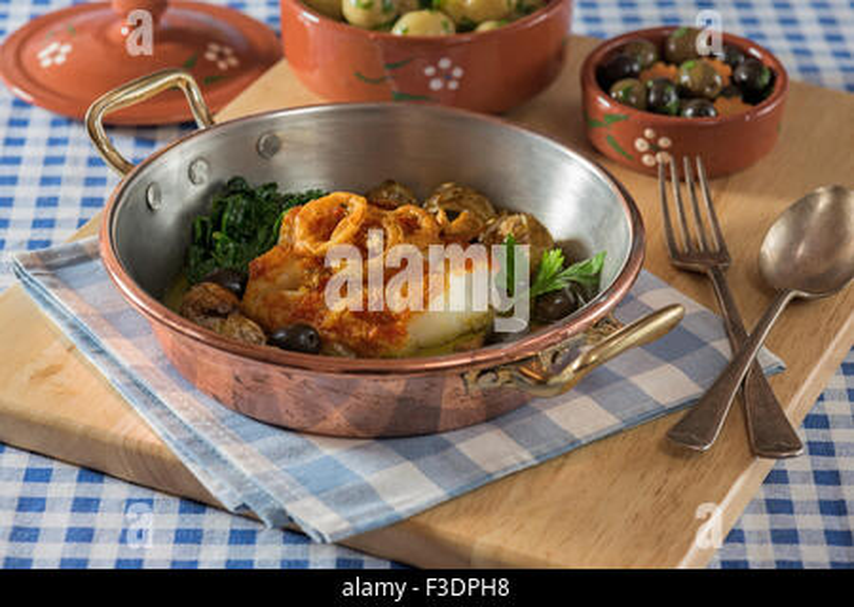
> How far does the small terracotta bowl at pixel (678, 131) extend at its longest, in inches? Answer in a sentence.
In real life, the small terracotta bowl at pixel (678, 131) is about 3.7 inches long.
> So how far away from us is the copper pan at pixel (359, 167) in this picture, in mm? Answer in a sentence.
The z-distance from the camera to the copper pan at pixel (359, 167) is 857 millimetres.
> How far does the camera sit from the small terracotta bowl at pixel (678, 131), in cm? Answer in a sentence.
The camera is separated from the small terracotta bowl at pixel (678, 131) by 87.8 centimetres.
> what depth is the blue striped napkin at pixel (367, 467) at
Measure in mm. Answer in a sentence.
The depth of the blue striped napkin at pixel (367, 467) is 715 millimetres.
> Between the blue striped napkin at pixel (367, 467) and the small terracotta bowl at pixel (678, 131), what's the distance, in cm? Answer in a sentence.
As the crow flies, the blue striped napkin at pixel (367, 467) to the small terracotta bowl at pixel (678, 131) is 26.2 centimetres.
